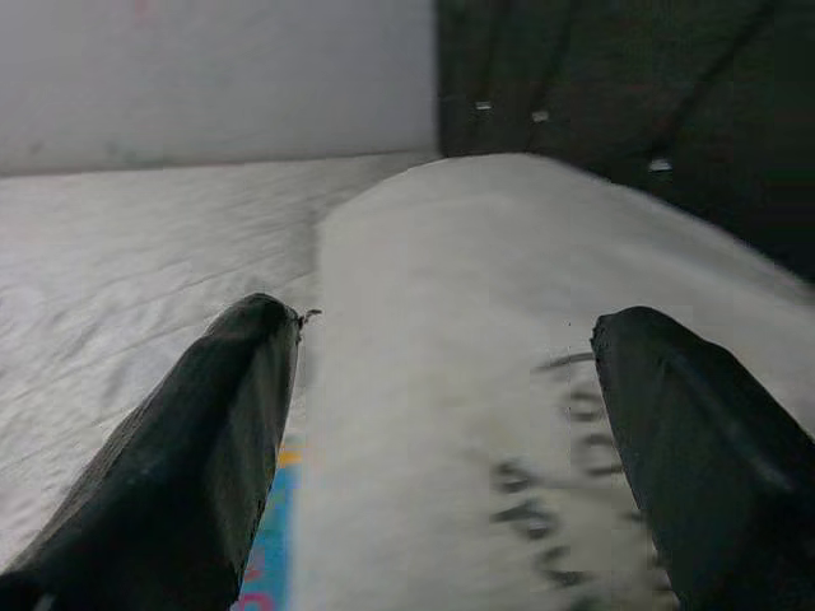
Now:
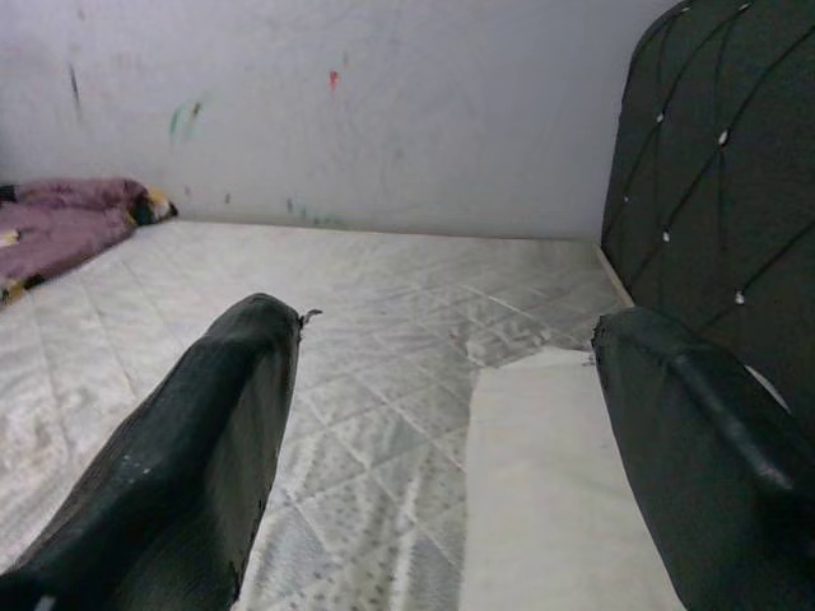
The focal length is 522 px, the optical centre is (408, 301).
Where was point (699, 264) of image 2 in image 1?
[503, 106]
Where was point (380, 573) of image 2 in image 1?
hidden
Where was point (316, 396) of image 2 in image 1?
[155, 273]
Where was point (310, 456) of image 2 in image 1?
[151, 311]
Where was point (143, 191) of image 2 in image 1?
out of view
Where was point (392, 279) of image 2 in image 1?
[233, 193]
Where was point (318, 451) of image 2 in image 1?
[161, 306]
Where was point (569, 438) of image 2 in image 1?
[392, 196]
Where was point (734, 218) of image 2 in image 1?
[519, 47]
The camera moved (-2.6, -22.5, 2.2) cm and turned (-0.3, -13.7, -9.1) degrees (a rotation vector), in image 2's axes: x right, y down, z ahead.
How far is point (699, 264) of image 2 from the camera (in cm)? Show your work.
Match in image 1: (503, 106)
Lens distortion: small
With the camera's turn undone = (503, 106) rotated by (0.3, 13.7, 9.1) degrees = (674, 116)
Shift in y = 116 − 264 = -148 px
Pixels from centre = 116 − 301 = -185 px
Depth = (focal length × move down − pixels from centre × move ahead) ÷ shift = (522 × (-22.5) − (-185) × 2.2) ÷ (-148) = (-11745 − (-407)) ÷ (-148) = -11338 ÷ (-148) = 76.6 cm
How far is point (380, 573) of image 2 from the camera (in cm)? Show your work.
Match in image 1: hidden, so can't triangulate
Depth by eye ≈ 51.8 cm
